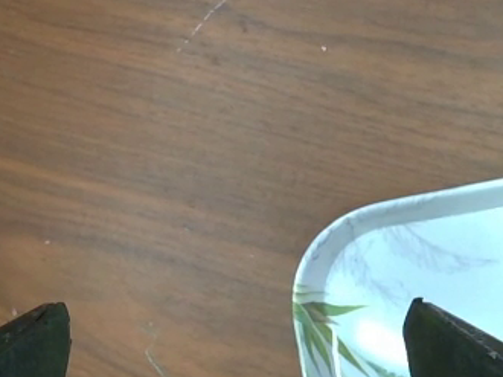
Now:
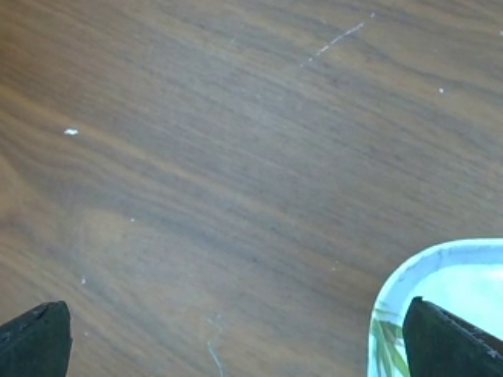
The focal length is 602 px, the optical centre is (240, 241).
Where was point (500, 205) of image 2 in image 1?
[405, 158]
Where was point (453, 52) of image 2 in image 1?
[328, 5]
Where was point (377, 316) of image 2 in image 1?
[297, 299]
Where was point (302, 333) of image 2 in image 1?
[234, 326]
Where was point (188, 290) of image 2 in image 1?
[115, 303]
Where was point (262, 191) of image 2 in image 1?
[167, 189]
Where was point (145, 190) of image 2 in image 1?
[53, 209]
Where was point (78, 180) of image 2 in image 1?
out of view
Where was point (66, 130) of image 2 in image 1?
out of view
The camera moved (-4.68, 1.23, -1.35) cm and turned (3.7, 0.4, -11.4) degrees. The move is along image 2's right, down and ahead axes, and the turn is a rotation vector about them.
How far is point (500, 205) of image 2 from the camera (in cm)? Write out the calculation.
Same point in image 1: (405, 158)
Lens distortion: small
Corrected for the turn = (405, 158) rotated by (-3.7, -0.4, 11.4) degrees = (409, 231)
Parallax in x = 409 - 500 = -91 px
Pixels from centre = 409 - 240 = 169 px
Depth = (focal length × move right - pixels from centre × move ahead) / parallax = (602 × (-4.68) - 169 × (-1.35)) / (-91) = (-2817.36 - (-228.15)) / (-91) = -2589.21 / (-91) = 28.5 cm
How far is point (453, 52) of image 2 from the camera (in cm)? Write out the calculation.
Same point in image 1: (328, 5)
Lens distortion: small
Corrected for the turn = (328, 5) rotated by (-3.7, -0.4, 11.4) degrees = (362, 70)
Parallax in x = 362 - 453 = -91 px
Pixels from centre = 362 - 240 = 122 px
Depth = (focal length × move right - pixels from centre × move ahead) / parallax = (602 × (-4.68) - 122 × (-1.35)) / (-91) = (-2817.36 - (-164.7)) / (-91) = -2652.66 / (-91) = 29.2 cm
